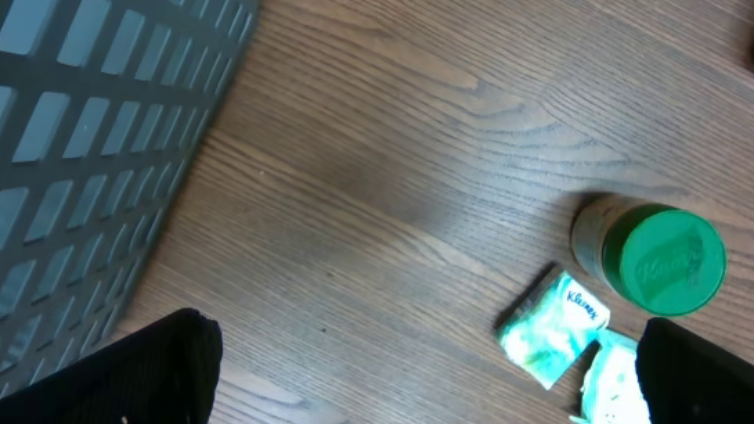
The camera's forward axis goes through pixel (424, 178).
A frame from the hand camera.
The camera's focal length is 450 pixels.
- where is the jar relative to the camera? answer as x, y, z in centimeters, using x right, y down, z forward.
= [13.3, 4.1, 26.5]
